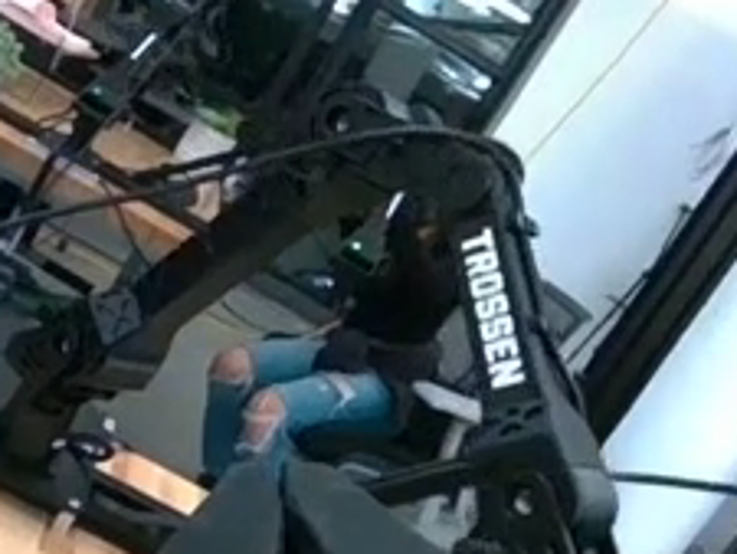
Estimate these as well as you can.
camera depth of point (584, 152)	4.93 m
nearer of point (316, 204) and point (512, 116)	Point (316, 204)
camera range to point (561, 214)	4.96 m
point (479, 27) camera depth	5.02 m
